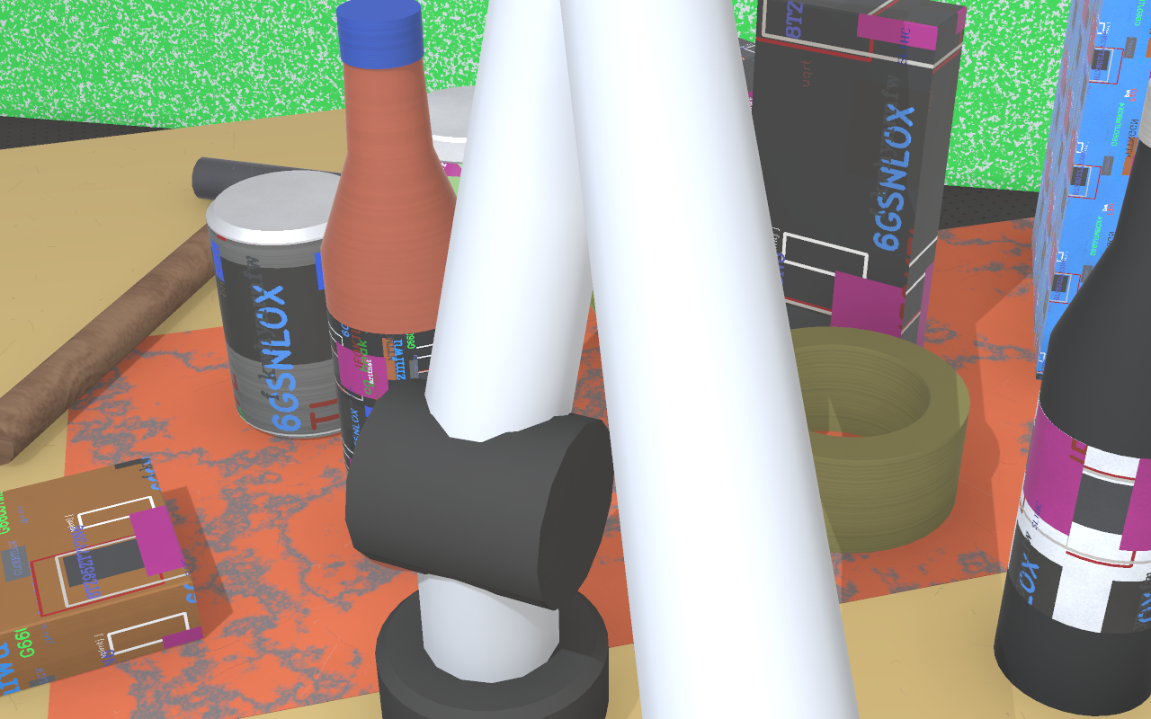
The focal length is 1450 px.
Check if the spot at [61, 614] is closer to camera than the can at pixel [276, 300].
yes
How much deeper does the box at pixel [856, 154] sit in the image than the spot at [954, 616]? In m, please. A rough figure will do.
That's about 0.09 m.
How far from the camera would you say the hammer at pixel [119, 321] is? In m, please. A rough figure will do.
Roughly 0.74 m from the viewpoint.
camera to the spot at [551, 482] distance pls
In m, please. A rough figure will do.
Approximately 0.45 m.
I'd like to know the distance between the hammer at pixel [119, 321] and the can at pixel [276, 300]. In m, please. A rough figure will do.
About 0.14 m.
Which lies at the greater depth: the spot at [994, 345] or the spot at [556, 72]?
It's the spot at [994, 345].
